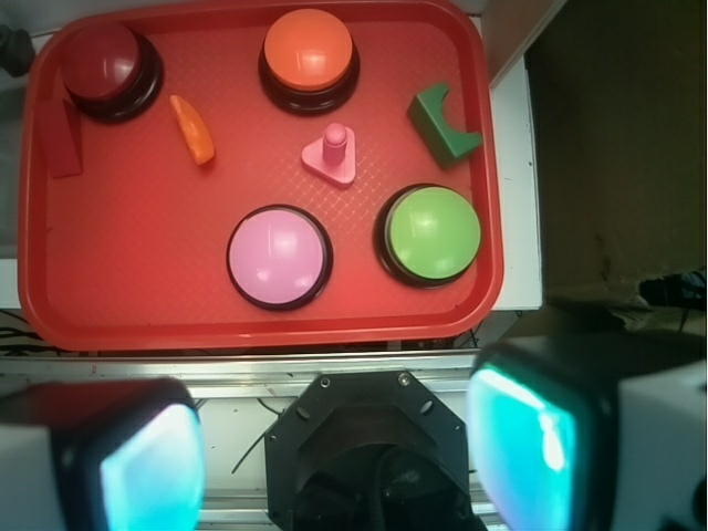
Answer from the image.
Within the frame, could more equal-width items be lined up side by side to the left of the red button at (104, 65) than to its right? no
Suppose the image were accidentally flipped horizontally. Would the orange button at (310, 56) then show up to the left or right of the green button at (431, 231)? right
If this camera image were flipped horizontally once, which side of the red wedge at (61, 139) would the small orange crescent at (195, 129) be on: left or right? left
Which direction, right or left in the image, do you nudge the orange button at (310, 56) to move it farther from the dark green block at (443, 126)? left
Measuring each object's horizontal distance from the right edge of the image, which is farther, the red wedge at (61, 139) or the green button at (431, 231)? the red wedge
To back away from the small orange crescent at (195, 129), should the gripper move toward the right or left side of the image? right
